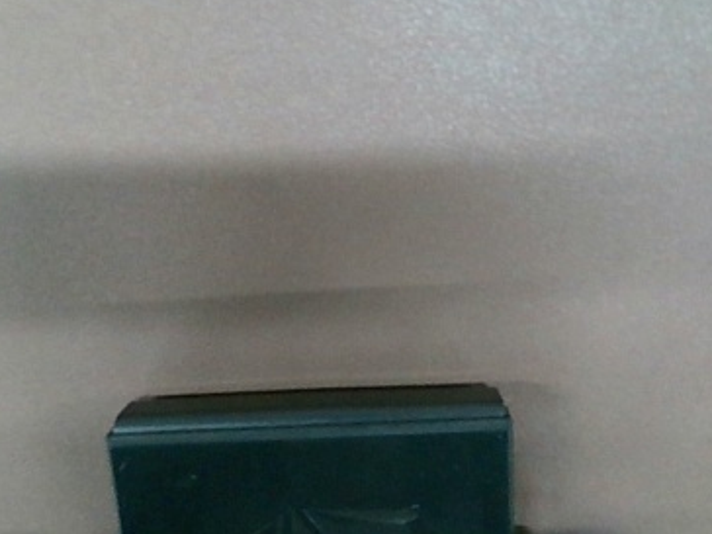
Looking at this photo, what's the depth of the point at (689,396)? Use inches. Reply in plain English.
The distance from the camera to the point at (689,396) is 5.5 inches.
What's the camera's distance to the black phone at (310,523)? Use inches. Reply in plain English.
The black phone at (310,523) has a depth from the camera of 5.2 inches.
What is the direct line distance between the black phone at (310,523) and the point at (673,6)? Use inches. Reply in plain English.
The Euclidean distance from the black phone at (310,523) to the point at (673,6) measures 4.3 inches.
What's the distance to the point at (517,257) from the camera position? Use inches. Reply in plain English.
The distance between the lens and the point at (517,257) is 5.4 inches.
